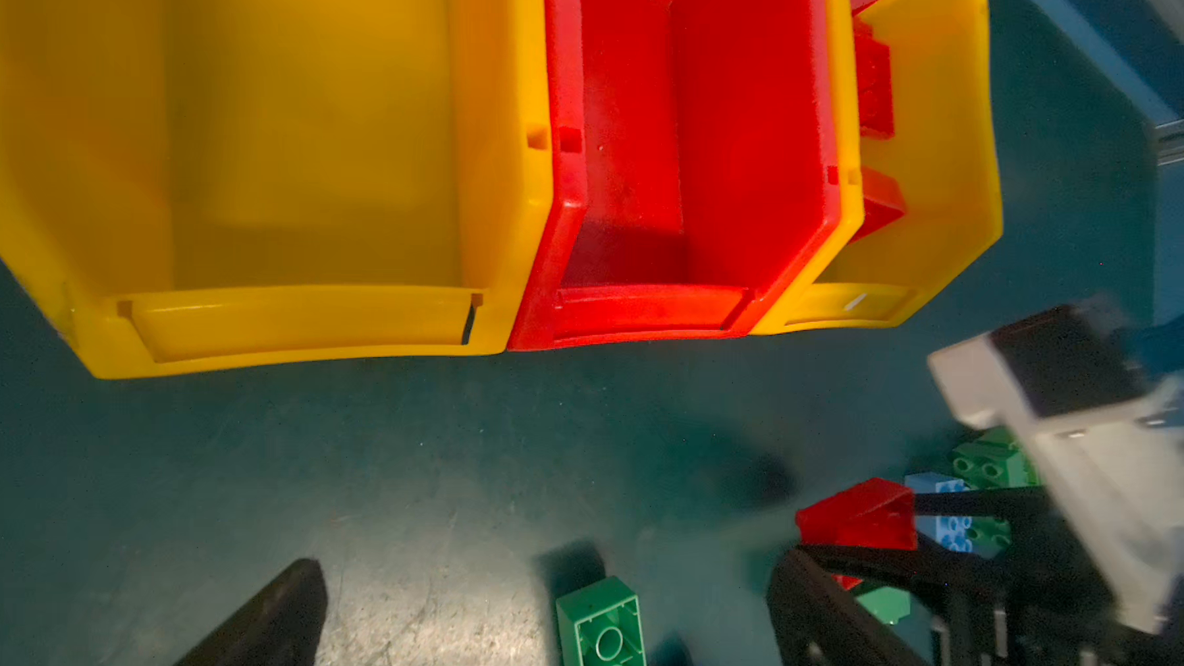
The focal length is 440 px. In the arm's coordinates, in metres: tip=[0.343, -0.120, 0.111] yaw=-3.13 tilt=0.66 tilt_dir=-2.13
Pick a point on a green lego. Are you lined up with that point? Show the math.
Green lego: pixel (598, 612)
Where the gripper would land if lowered vertically: (447, 449)
Gap right in the image ≈ 0.061 m
Gap up in the image ≈ -0.066 m
Image right, in the arm's axes = (cos(yaw), sin(yaw)) = (cos(-3.13), sin(-3.13)) = (-1.000, -0.012)
Image up, in the arm's axes = (-sin(yaw), cos(yaw)) = (0.012, -1.000)
Move = gap right * image right + gap up * image up = 0.061 * (-1.000, -0.012) + (-0.066) * (0.012, -1.000) = (-0.062, 0.065) m
New position = tip + move = (0.343, -0.120) + (-0.062, 0.065) = (0.281, -0.055) m
Distance to move = sqrt((-0.062)^2 + 0.065^2) = 0.090 m
Lined up (within 0.02 m)? 0.090 >= 0.02, so no
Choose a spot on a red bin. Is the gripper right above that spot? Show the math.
Red bin: pixel (694, 143)
Where the gripper would land if lowered vertically: (447, 449)
Gap right in the image ≈ 0.117 m
Gap up in the image ≈ 0.135 m
Image right, in the arm's axes = (cos(yaw), sin(yaw)) = (cos(-3.13), sin(-3.13)) = (-1.000, -0.012)
Image up, in the arm's axes = (-sin(yaw), cos(yaw)) = (0.012, -1.000)
Move = gap right * image right + gap up * image up = 0.117 * (-1.000, -0.012) + 0.135 * (0.012, -1.000) = (-0.115, -0.136) m
New position = tip + move = (0.343, -0.120) + (-0.115, -0.136) = (0.228, -0.256) m
Distance to move = sqrt((-0.115)^2 + (-0.136)^2) = 0.178 m
Lined up (within 0.02 m)? 0.178 >= 0.02, so no
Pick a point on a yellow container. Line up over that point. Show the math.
Yellow container: pixel (238, 82)
Where the gripper would land if lowered vertically: (447, 449)
Gap right in the image ≈ -0.079 m
Gap up in the image ≈ 0.132 m
Image right, in the arm's axes = (cos(yaw), sin(yaw)) = (cos(-3.13), sin(-3.13)) = (-1.000, -0.012)
Image up, in the arm's axes = (-sin(yaw), cos(yaw)) = (0.012, -1.000)
Move = gap right * image right + gap up * image up = -0.079 * (-1.000, -0.012) + 0.132 * (0.012, -1.000) = (0.081, -0.131) m
New position = tip + move = (0.343, -0.120) + (0.081, -0.131) = (0.424, -0.251) m
Distance to move = sqrt(0.081^2 + (-0.131)^2) = 0.154 m
Already lined up (within 0.02 m)? 0.154 >= 0.02, so no
